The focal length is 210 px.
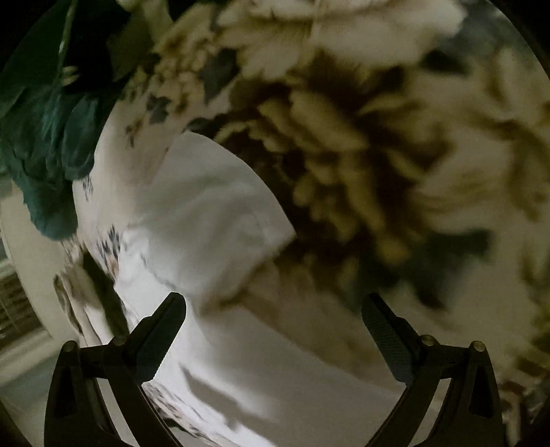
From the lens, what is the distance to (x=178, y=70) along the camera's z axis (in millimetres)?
109

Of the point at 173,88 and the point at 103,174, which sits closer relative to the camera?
the point at 173,88

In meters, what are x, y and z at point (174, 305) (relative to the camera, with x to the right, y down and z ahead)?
(-0.052, 0.038, 0.096)

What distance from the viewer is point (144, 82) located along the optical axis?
0.125 meters

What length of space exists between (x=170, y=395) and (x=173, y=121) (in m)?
0.462

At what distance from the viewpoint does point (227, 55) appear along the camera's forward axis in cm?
9.3

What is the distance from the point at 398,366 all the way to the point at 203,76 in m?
0.189

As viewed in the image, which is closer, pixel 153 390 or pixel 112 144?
pixel 112 144

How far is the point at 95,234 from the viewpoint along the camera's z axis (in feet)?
0.739

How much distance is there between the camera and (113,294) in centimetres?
26.5

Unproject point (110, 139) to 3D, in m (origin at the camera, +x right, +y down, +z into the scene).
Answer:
(-0.177, -0.099, 0.160)

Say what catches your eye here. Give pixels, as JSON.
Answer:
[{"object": "dark green blanket", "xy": [45, 137]}]

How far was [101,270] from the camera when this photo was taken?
0.250m

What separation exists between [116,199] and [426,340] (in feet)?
0.868

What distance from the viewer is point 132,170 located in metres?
0.151

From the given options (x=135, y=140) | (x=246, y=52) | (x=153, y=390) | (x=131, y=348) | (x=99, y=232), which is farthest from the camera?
(x=153, y=390)

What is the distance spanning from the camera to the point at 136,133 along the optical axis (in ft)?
0.461
